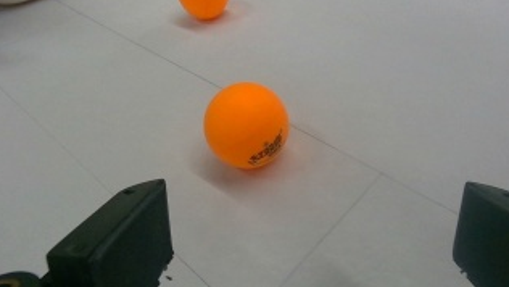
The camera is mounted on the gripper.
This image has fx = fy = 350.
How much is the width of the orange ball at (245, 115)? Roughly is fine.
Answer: 4 cm
